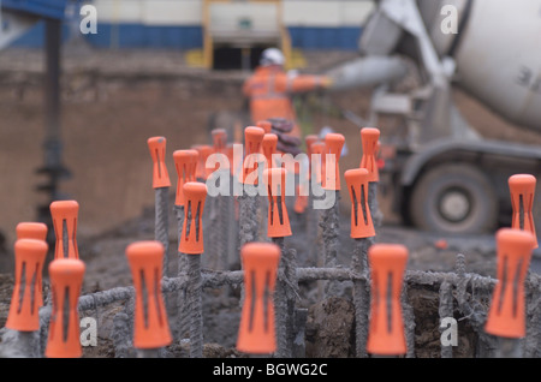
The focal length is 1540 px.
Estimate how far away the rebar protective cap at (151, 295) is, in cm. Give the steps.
Endpoints: (144, 240), (153, 349)
Real size ≈ 26.9 cm
Size in pixels = √((153 - 144)² + (349 - 240)²) = 109 px
Distance from the camera = focal length × real size / size in pixels = 1540 × 26.9 / 109 = 380.1 cm
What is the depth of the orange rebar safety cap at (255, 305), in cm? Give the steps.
Endpoints: (260, 242), (255, 354)
Real size ≈ 26.9 cm
Size in pixels = √((260 - 255)² + (354 - 242)²) = 112 px
Distance from the camera = focal length × real size / size in pixels = 1540 × 26.9 / 112 = 369.9 cm
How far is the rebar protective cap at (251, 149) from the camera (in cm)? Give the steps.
Endpoints: (246, 127), (244, 183)
Real size ≈ 20.6 cm
Size in pixels = √((246 - 244)² + (183 - 127)²) = 56 px
Distance from the camera = focal length × real size / size in pixels = 1540 × 20.6 / 56 = 566.5 cm
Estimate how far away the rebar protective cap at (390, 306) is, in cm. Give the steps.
Endpoints: (388, 243), (386, 356)
Real size ≈ 27.2 cm
Size in pixels = √((388 - 386)² + (356 - 243)²) = 113 px
Distance from the camera = focal length × real size / size in pixels = 1540 × 27.2 / 113 = 370.7 cm
